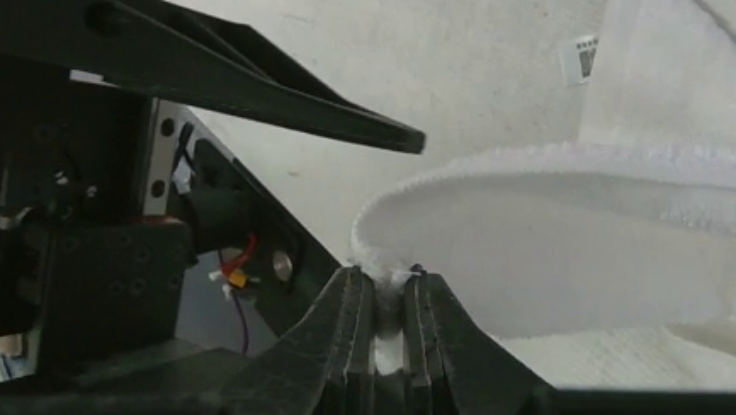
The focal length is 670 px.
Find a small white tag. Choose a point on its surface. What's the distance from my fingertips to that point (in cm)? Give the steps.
Where the fingertips would meet: at (379, 274), depth ≈ 14.9 cm
Small white tag: at (578, 51), depth ≈ 38.3 cm
Forward = object depth − fingertip depth = 38.3 − 14.9 = 23.4 cm
Right of the fingertips ≈ 11.0 cm
Down from the fingertips ≈ -9.8 cm
Straight-line distance = √(forward² + right² + down²) = √(23.4² + 11.0² + (-9.8)²) = 27.7 cm
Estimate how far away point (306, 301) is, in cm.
62.9
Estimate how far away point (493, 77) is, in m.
0.430
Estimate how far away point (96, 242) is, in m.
0.188
